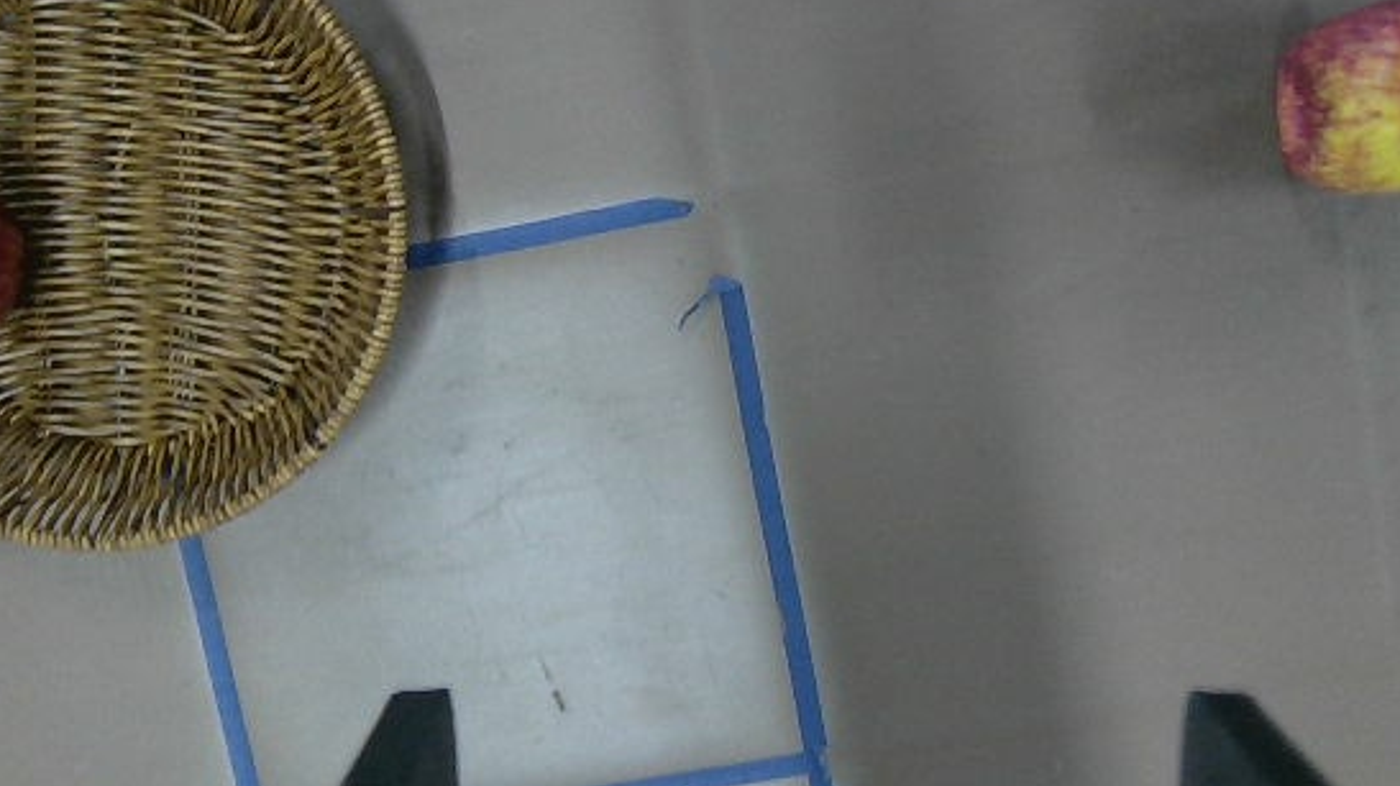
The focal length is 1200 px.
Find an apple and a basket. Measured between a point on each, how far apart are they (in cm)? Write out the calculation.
Apple: at (1391, 98), depth ≈ 39.1 cm
Basket: at (88, 42), depth ≈ 45.7 cm
Offset in the image plane ≈ 46.3 cm
Depth offset = 45.7 - 39.1 = 6.6 cm
Total distance = √(offset in the image plane² + depth offset²) = √(46.3² + 6.6²) = 46.8 cm
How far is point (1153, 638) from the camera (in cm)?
47.7
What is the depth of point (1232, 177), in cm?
45.7
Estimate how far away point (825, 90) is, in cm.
45.7
